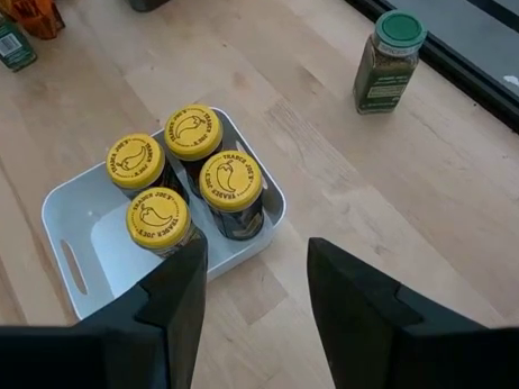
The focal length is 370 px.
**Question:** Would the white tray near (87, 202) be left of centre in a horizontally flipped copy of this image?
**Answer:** no

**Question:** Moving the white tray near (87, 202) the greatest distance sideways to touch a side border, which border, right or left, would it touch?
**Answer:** right

